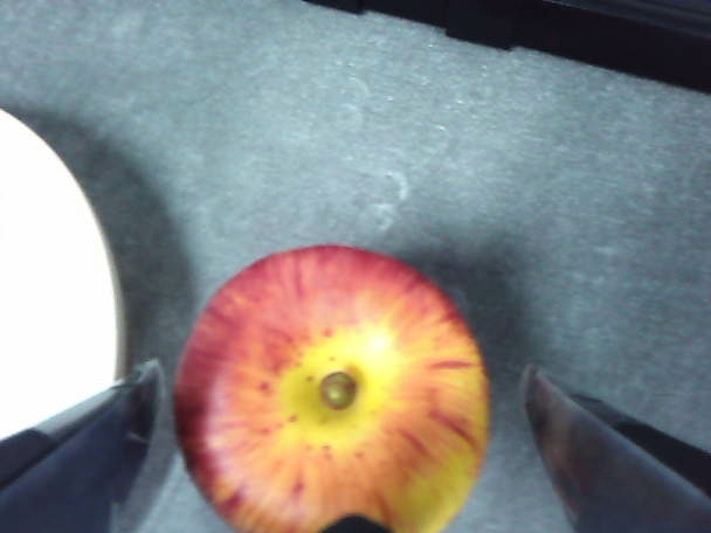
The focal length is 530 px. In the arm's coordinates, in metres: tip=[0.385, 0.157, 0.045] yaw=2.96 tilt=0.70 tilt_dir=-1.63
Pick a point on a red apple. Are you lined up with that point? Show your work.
Red apple: at (331, 399)
Going straight down, the gripper lands at: (345, 380)
Error right in the image ~ 0.000 m
Error up in the image ~ -0.008 m
Image right, in the arm's axes = (cos(yaw), sin(yaw)) = (cos(2.96), sin(2.96)) = (-0.984, 0.181)
Image up, in the arm's axes = (-sin(yaw), cos(yaw)) = (-0.181, -0.984)
Move = error right * image right + error up * image up = 0.000 * (-0.984, 0.181) + (-0.008) * (-0.181, -0.984) = (0.001, 0.008) m
New position = tip + move = (0.385, 0.157) + (0.001, 0.008) = (0.386, 0.165) m
Length of the move = sqrt(0.001**2 + 0.008**2) = 0.008 m
Lined up (within 0.02 m)? 0.008 < 0.02, so yes
